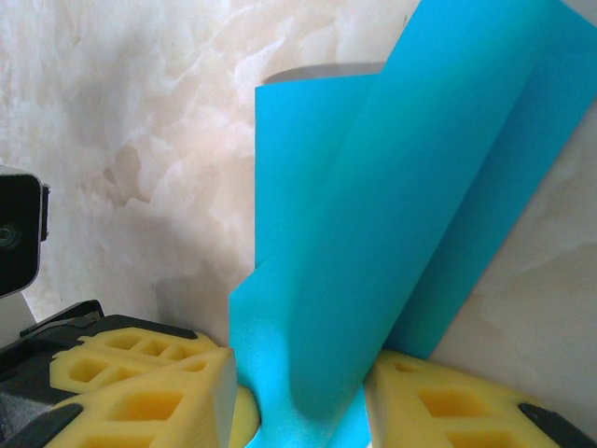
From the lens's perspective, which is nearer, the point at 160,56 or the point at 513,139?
the point at 513,139

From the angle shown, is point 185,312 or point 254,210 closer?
point 254,210

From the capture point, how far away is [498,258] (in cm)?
7.1

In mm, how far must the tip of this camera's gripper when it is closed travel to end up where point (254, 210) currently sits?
49

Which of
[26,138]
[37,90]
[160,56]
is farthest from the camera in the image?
[26,138]

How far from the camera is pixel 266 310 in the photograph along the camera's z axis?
0.335ft

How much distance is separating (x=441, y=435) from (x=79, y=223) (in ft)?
0.745

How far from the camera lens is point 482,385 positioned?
7.1cm

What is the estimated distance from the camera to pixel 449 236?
2.98 inches

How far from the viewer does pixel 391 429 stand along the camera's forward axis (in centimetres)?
7.1

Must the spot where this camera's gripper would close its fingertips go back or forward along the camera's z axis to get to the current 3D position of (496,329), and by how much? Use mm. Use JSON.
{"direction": "back", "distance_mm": 20}

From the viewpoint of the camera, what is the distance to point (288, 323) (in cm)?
9.5

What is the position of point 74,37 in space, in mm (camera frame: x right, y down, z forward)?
(-113, -96, 183)

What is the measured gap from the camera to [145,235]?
166 millimetres

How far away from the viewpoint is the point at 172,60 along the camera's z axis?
5.18 inches

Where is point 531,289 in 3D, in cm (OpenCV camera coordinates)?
(4.4, 1.2, 6.8)

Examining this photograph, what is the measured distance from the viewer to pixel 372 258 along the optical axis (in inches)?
3.06

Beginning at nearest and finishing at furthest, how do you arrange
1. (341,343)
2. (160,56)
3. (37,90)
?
(341,343) < (160,56) < (37,90)

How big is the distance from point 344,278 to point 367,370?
0.082 ft

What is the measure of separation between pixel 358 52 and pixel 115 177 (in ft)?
0.460

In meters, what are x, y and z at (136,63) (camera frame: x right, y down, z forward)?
(-0.066, -0.067, 0.148)

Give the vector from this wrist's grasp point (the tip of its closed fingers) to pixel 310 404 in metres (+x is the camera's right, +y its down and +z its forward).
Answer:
(0.002, 0.011, 0.002)

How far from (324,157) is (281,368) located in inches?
2.24

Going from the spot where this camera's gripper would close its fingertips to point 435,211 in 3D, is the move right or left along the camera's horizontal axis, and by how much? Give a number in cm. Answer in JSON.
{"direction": "right", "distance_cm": 2.6}

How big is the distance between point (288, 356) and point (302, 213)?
0.037 m

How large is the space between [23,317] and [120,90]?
0.338 ft

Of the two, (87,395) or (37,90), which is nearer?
(87,395)
